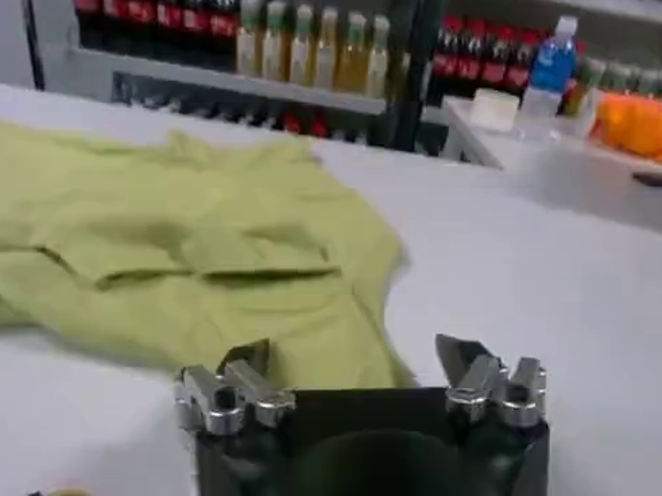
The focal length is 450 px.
1. What depth does the camera see the point at (386, 158) at?
22.6 inches
2. The point at (495, 314) vs the point at (154, 34), which is nearer the lens?
The point at (495, 314)
3. How far does the point at (97, 268) lie from the point of view of this shot?
10.7 inches
4. Let me know the depth of the point at (482, 121).
36.2 inches
